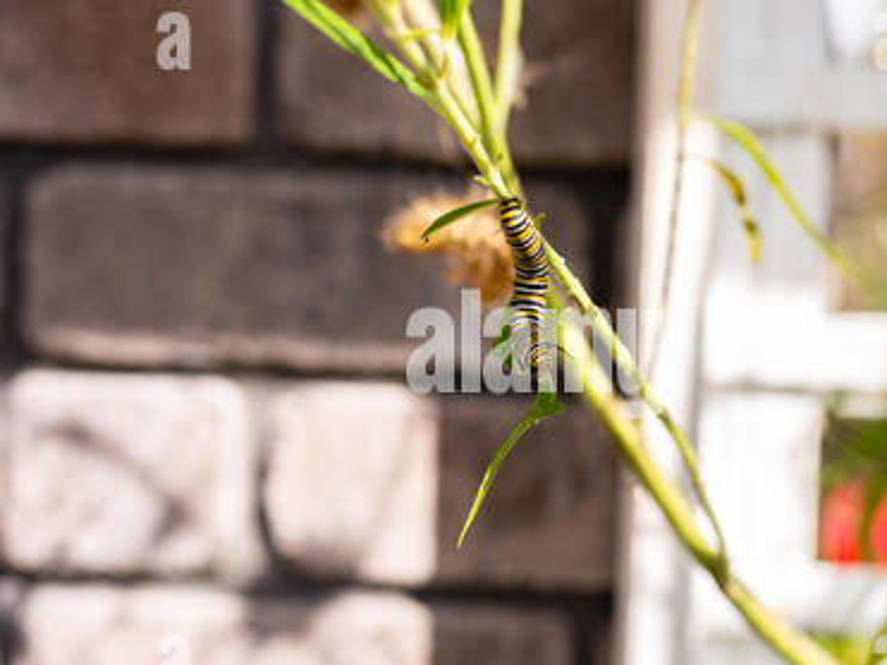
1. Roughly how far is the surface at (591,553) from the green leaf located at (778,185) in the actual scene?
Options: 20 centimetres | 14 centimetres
20 centimetres
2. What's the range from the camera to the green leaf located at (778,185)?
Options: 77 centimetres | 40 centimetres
40 centimetres
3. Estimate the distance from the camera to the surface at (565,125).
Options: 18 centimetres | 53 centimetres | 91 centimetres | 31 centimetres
53 centimetres
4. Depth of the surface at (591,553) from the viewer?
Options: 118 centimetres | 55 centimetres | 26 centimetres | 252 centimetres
55 centimetres
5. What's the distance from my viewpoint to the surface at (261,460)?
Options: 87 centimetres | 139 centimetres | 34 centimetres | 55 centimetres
55 centimetres
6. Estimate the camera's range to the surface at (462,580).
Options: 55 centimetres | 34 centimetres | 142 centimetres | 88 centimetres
55 centimetres
